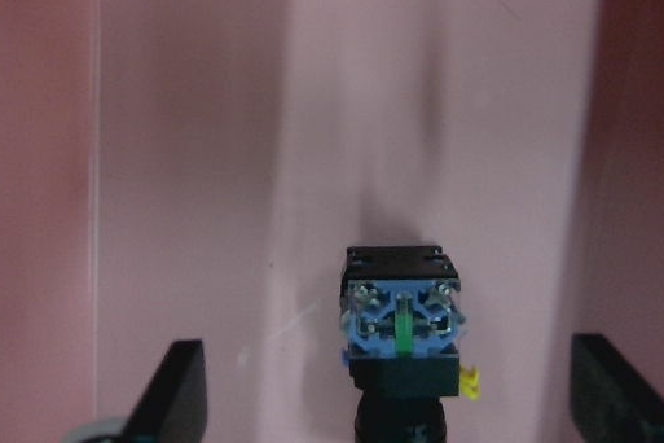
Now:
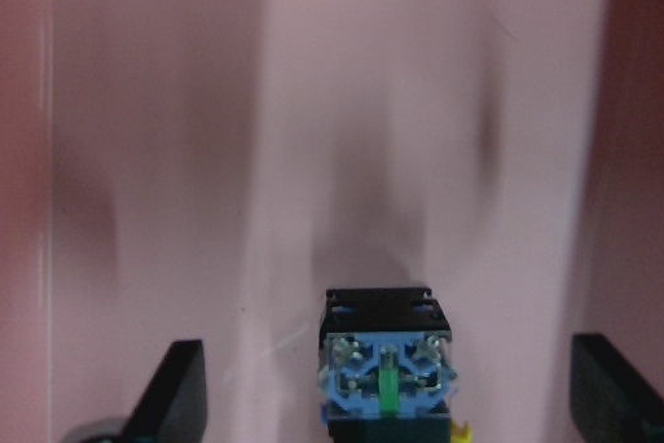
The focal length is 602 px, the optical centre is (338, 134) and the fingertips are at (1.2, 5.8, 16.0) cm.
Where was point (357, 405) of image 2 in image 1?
[376, 346]
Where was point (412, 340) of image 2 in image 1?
[425, 287]
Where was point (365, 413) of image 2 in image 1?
[383, 353]
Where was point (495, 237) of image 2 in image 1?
[500, 201]
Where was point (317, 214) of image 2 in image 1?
[339, 179]
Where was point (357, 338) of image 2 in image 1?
[376, 286]
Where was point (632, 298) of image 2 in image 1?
[628, 264]
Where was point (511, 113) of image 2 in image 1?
[515, 88]
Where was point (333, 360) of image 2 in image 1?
[353, 306]
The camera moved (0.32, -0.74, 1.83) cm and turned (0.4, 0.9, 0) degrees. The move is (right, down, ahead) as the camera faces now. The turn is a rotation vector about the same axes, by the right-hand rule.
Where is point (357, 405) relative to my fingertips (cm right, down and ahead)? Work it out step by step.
In image 1: (376, 346)
Lens distortion: small
Without the rotation = (376, 346) rotated by (-0.4, -0.9, 0) degrees = (367, 351)
Parallax in y = 351 - 405 = -54 px
Pixels from centre = 351 - 134 = 217 px
Depth = (focal length * move down - pixels from centre * move ahead) / parallax = (602 * (-0.74) - 217 * 1.83) / (-54) = (-445.48 - 397.11) / (-54) = -842.59 / (-54) = 15.6 cm
Right of the camera = (x - centre x) * depth / focal length = (357 - 338) * 15.6 / 602 = 0.5 cm
Down from the camera = (y - centre y) * depth / focal length = (405 - 134) * 15.6 / 602 = 7.0 cm
From the fingertips = (right, down, depth) - fingertips = (0.5, 7.0, 15.6) - (1.2, 5.8, 16.0) = (-0.7, 1.2, -0.4) cm
Between the fingers? maybe
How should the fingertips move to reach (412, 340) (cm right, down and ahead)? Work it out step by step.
In image 1: (425, 287)
Lens distortion: small
Without the rotation = (425, 287) rotated by (-0.4, -0.9, 0) degrees = (416, 291)
Parallax in y = 291 - 340 = -49 px
Pixels from centre = 291 - 134 = 157 px
Depth = (focal length * move down - pixels from centre * move ahead) / parallax = (602 * (-0.74) - 157 * 1.83) / (-49) = (-445.48 - 287.31) / (-49) = -732.79 / (-49) = 15.0 cm
Right of the camera = (x - centre x) * depth / focal length = (412 - 338) * 15.0 / 602 = 1.8 cm
Down from the camera = (y - centre y) * depth / focal length = (340 - 134) * 15.0 / 602 = 5.1 cm
From the fingertips = (right, down, depth) - fingertips = (1.8, 5.1, 15.0) - (1.2, 5.8, 16.0) = (0.6, -0.7, -1.0) cm
Between the fingers? yes
